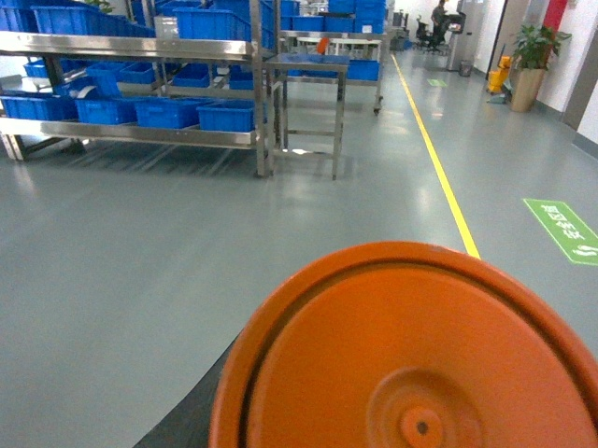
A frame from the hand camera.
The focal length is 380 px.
The round orange cap located at (411, 355) has a depth from the camera of nine centimetres.
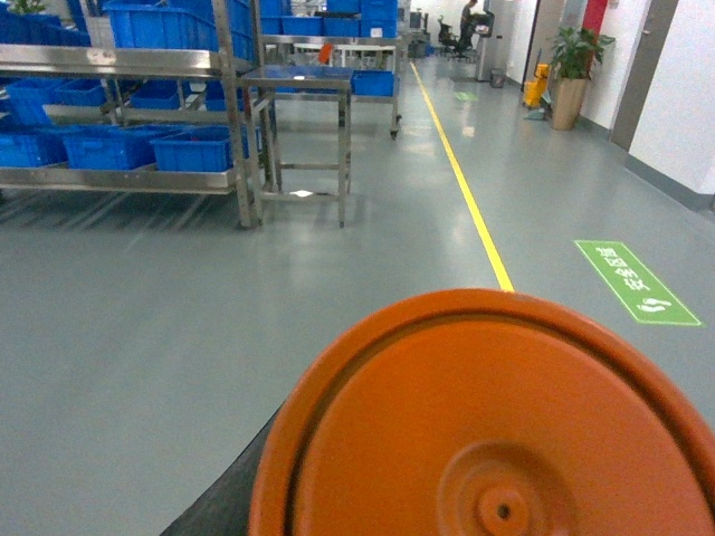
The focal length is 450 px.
Point (676, 304) has a depth from the camera of one hundred ninety-four centimetres.
